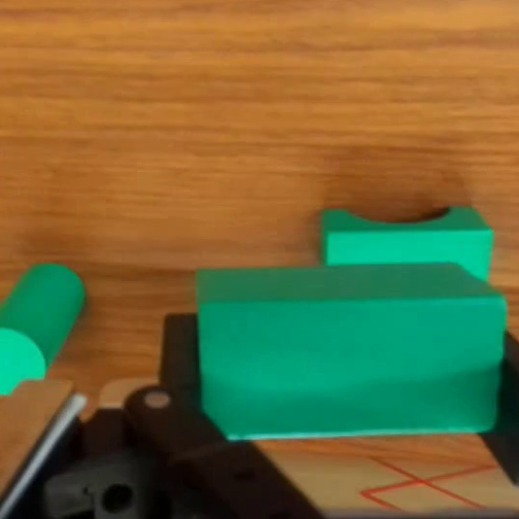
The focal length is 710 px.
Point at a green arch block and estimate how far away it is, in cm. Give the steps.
Position in the image: (407, 245)
Edges: (320, 227), (493, 245)
Span in pixels = √((493 - 320)² + (245 - 227)²) = 174 px
Actual span ≈ 6.4 cm
Distance = focal length × actual span / span in pixels = 710 × 6.4 / 174 = 26.1 cm
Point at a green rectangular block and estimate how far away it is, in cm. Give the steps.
Position in the image: (351, 379)
Edges: (199, 355), (503, 347)
Span in pixels = √((503 - 199)² + (355 - 347)²) = 304 px
Actual span ≈ 6.0 cm
Distance = focal length × actual span / span in pixels = 710 × 6.0 / 304 = 14.0 cm
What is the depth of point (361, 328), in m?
0.141
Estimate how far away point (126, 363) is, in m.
0.339
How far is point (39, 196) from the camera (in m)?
0.309
